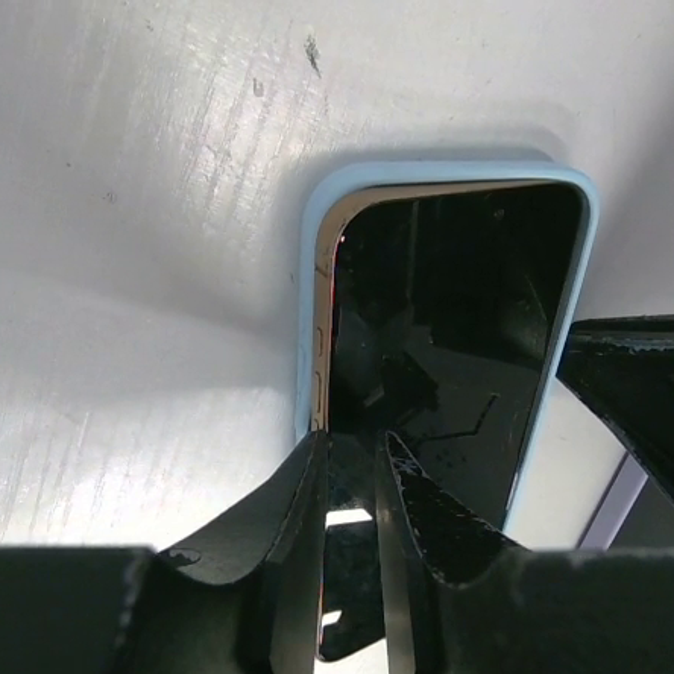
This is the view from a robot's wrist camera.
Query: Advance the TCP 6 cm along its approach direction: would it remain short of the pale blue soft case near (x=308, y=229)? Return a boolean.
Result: False
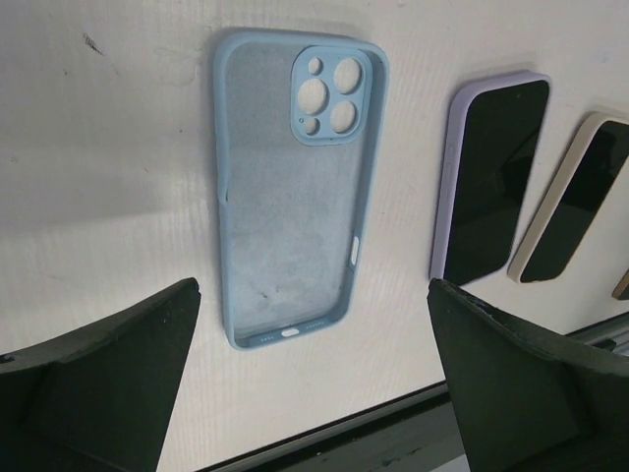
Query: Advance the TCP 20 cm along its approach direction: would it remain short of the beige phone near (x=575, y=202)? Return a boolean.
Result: False
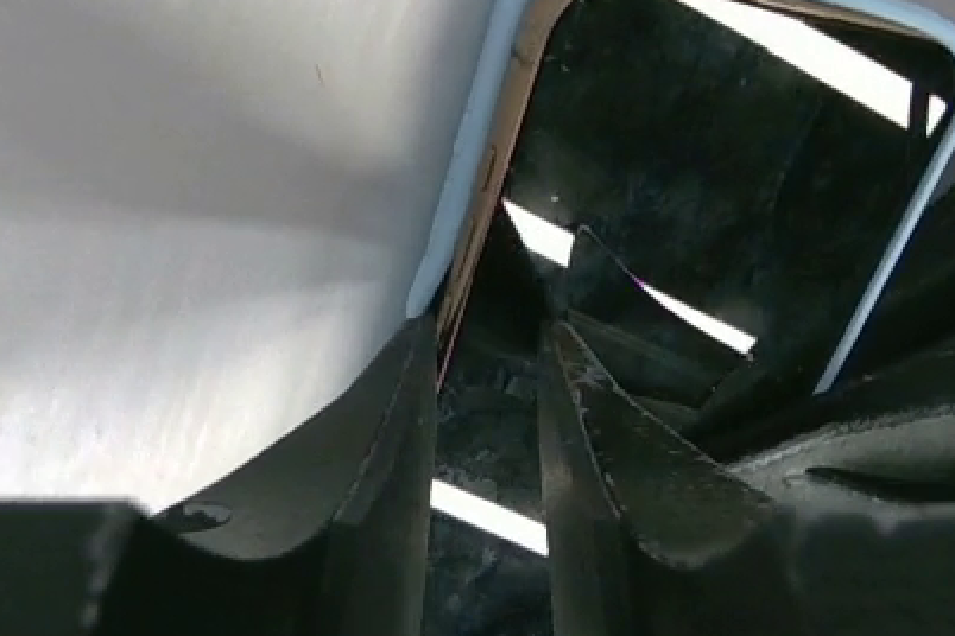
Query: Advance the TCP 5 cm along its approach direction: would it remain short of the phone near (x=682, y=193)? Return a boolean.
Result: False
